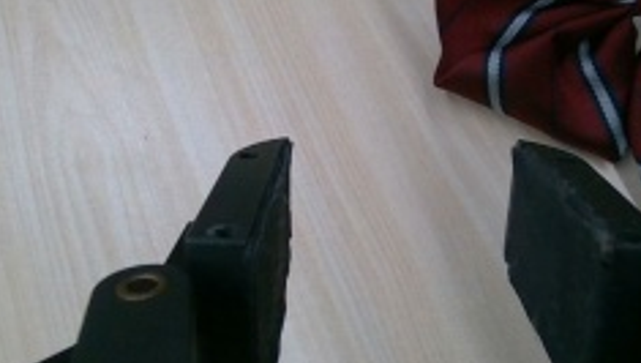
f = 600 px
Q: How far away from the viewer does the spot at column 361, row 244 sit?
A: It's roughly 204 millimeters from the lens.
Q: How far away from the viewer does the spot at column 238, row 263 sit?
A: It's roughly 73 millimeters from the lens.
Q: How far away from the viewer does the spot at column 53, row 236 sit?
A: It's roughly 221 millimeters from the lens.
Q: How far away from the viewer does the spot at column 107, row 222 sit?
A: It's roughly 218 millimeters from the lens.
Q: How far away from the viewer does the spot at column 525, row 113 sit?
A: It's roughly 192 millimeters from the lens.
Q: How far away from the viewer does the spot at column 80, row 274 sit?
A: It's roughly 216 millimeters from the lens.
